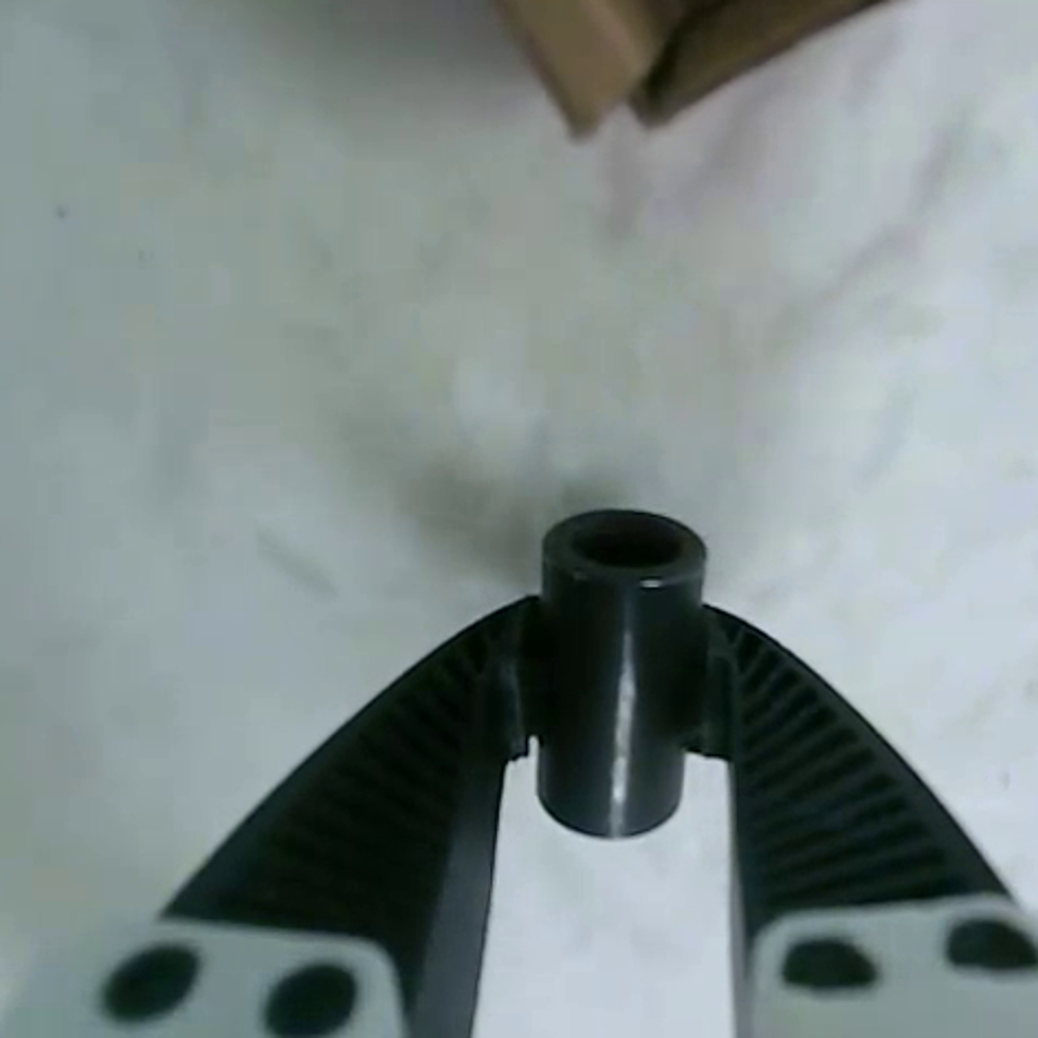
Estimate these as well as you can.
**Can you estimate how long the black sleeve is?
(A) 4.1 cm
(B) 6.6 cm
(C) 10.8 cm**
A

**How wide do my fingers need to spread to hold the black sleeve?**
2.1 cm

